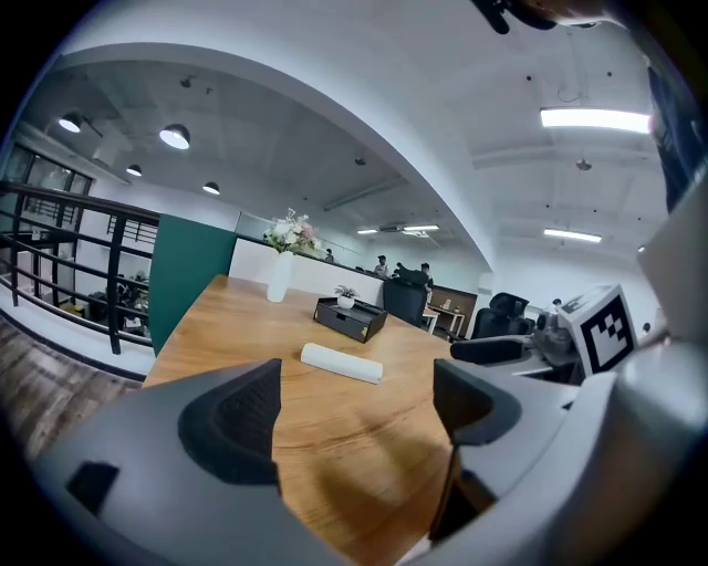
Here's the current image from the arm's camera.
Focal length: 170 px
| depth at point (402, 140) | 130.8 cm |
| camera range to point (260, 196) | 425.7 cm |
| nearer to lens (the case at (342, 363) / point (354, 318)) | the case at (342, 363) |
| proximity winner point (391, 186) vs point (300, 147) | point (300, 147) |
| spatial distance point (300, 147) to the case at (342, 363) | 410.9 cm |
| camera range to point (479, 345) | 18.9 cm |
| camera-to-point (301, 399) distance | 21.0 cm |
